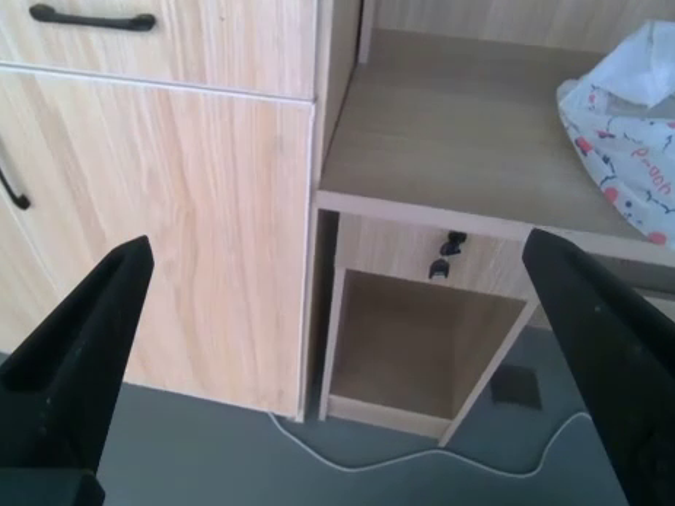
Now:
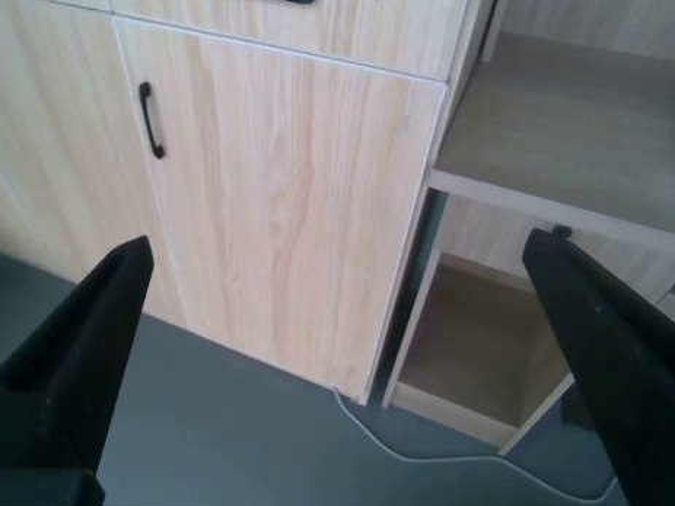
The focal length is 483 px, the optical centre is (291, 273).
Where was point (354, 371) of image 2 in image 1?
[284, 392]
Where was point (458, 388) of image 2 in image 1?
[390, 390]
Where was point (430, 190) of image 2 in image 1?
[321, 211]
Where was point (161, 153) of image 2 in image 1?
[25, 204]
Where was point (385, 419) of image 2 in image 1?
[324, 432]
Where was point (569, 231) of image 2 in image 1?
[463, 236]
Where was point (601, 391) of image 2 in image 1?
on the gripper
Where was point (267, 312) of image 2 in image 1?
[182, 350]
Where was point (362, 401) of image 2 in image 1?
[298, 419]
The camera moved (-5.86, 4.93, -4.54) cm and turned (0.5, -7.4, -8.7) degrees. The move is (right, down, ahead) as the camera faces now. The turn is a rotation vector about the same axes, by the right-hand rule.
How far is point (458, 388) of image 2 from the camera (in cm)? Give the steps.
Match in image 1: (390, 390)
Lens distortion: small
Corrected for the turn = (390, 390) rotated by (-0.5, 7.4, 8.7) degrees = (437, 417)
Parallax in y = 417 − 388 = 29 px
Pixels from centre = 417 − 273 = 144 px
Depth = (focal length × move down − pixels from centre × move ahead) / parallax = (483 × 4.93 − 144 × (-4.54)) / 29 = (2381.19 − (-653.76)) / 29 = 3034.95 / 29 = 104.7 cm
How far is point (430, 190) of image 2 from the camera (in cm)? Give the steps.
Match in image 1: (321, 211)
Lens distortion: small
Corrected for the turn = (321, 211) rotated by (-0.5, 7.4, 8.7) degrees = (393, 224)
Parallax in x = 393 − 430 = -37 px
Pixels from centre = 393 − 291 = 102 px
Depth = (focal length × move right − pixels from centre × move ahead) / parallax = (483 × (-5.86) − 102 × (-4.54)) / (-37) = (-2830.38 − (-463.08)) / (-37) = -2367.3 / (-37) = 64.0 cm
